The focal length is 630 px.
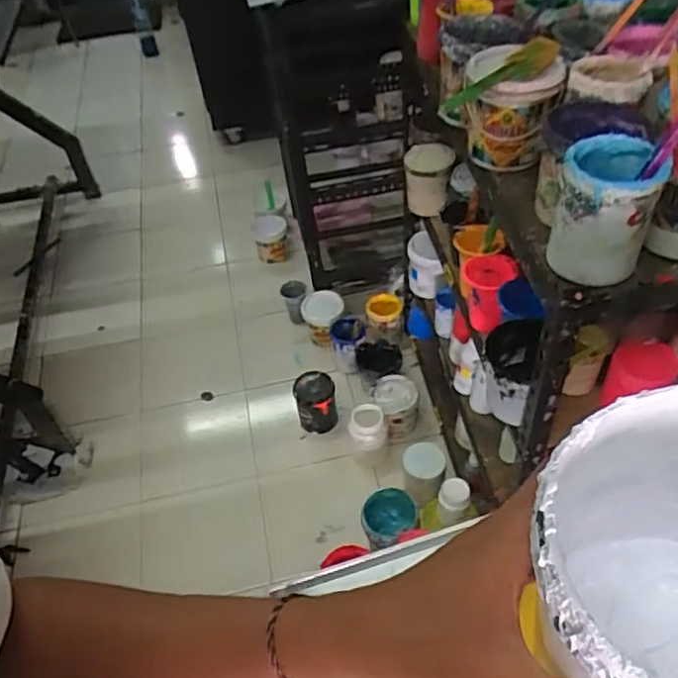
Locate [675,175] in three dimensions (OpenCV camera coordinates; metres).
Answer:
(0.350, -0.170, 0.652)

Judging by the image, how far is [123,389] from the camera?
6.744ft

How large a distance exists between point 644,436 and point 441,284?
1.165m

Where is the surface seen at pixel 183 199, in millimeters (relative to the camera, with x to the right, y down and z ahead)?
(-572, -513, 2370)

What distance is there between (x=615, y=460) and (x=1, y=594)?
0.306 meters

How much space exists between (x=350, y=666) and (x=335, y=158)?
217.7 centimetres

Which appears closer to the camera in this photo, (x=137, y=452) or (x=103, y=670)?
(x=103, y=670)

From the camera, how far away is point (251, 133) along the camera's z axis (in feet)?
9.210

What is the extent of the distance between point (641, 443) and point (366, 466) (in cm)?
136.3

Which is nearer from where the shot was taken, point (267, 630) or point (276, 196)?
point (267, 630)

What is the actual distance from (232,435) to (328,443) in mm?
268

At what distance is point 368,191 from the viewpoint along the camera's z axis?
164.5 centimetres

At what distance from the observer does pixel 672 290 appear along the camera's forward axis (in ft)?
2.292

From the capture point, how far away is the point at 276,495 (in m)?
1.526

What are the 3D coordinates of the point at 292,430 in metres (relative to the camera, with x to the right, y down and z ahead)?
(-0.123, 0.242, 1.662)

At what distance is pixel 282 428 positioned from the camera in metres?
1.675

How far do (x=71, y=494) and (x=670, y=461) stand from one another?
5.203ft

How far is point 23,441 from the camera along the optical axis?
162.2cm

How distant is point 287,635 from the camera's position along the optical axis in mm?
282

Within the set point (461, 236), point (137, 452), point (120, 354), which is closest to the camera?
point (461, 236)

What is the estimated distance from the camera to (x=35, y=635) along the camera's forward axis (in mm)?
338

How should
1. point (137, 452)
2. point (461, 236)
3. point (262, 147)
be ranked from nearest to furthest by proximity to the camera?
point (461, 236) < point (137, 452) < point (262, 147)
